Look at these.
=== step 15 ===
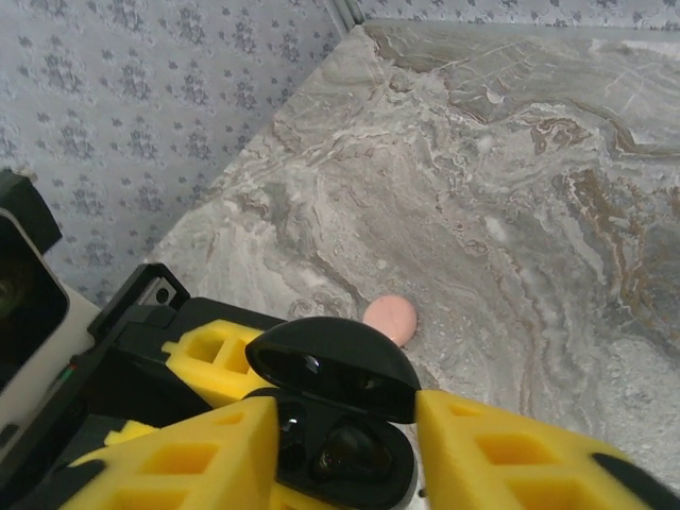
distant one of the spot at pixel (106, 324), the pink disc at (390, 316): The pink disc at (390, 316).
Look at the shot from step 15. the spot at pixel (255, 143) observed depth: 25.9 inches.
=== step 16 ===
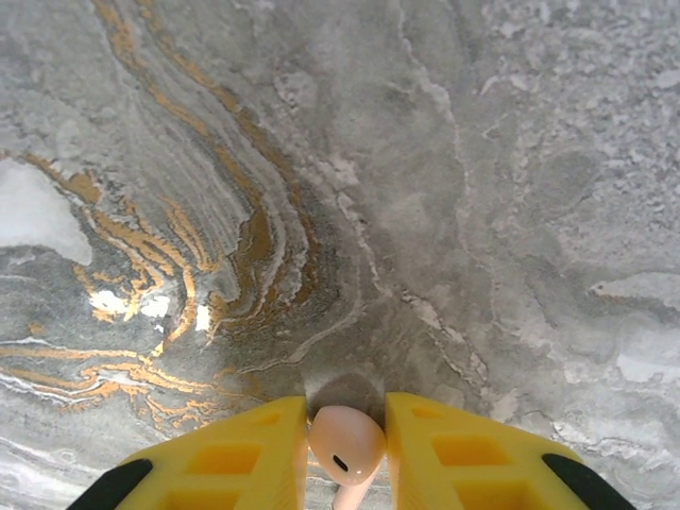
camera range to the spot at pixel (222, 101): 2.7 inches.
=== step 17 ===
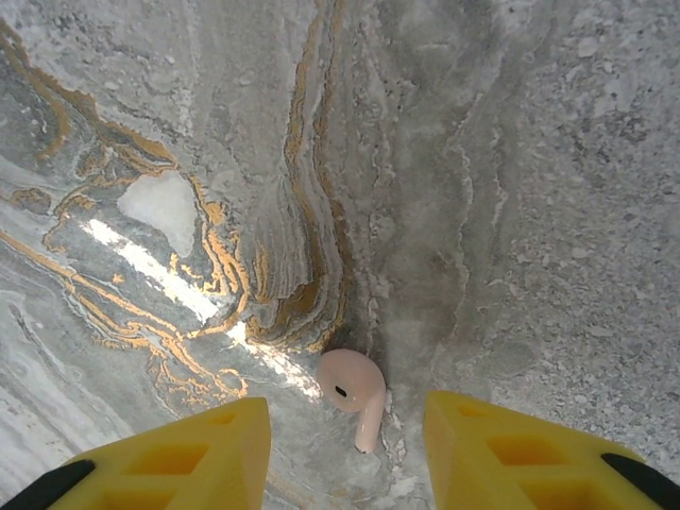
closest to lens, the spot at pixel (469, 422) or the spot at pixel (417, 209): The spot at pixel (469, 422).
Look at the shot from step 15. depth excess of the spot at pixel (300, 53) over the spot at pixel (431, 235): 12.4 inches.
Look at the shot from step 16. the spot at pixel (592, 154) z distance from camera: 2.9 inches.
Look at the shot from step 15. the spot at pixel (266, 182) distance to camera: 23.3 inches.
